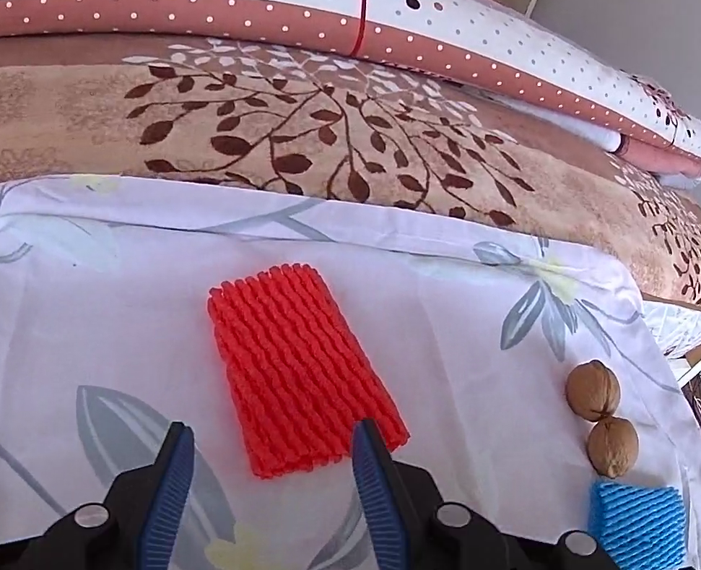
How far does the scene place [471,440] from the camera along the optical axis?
0.653ft

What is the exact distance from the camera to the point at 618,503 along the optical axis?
18.5 centimetres

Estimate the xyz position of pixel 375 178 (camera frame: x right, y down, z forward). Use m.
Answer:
(0.019, -0.075, 0.309)

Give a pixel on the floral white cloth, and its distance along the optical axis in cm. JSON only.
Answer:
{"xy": [98, 334], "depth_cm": 16.7}

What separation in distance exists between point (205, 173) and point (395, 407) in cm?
17.8

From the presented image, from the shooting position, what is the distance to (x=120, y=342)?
16.9cm

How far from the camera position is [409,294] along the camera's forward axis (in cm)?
24.4

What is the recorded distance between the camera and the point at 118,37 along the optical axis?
0.35 m

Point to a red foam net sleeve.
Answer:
[304, 373]

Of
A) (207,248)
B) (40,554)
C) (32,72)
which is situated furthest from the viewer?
(32,72)

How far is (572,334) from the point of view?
0.27m

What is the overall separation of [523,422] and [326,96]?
295mm

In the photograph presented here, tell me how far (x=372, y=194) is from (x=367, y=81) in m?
0.19

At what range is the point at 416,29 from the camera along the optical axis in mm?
428

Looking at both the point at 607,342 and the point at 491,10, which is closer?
the point at 607,342

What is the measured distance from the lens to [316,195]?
27.9cm

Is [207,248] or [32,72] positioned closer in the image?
[207,248]

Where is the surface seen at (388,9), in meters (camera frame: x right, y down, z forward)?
(0.052, -0.294, 0.410)

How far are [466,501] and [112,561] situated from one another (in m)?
0.16

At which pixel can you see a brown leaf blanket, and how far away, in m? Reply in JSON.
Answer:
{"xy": [199, 124], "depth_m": 0.284}
